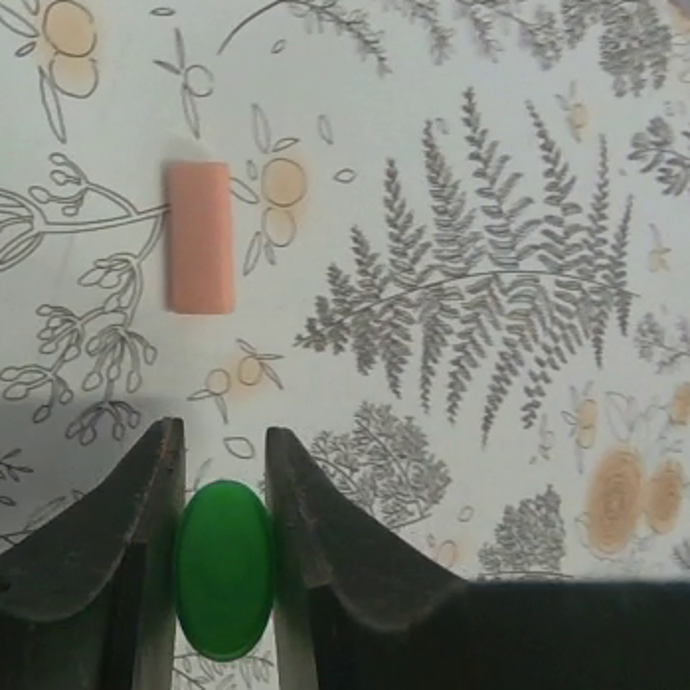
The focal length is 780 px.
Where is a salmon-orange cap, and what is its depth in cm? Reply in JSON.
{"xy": [202, 236], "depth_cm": 15.8}
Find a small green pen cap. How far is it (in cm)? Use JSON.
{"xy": [224, 568], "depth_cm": 11.1}
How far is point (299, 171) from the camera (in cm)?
17.9
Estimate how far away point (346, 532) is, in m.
0.091
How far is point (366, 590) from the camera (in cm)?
7.3
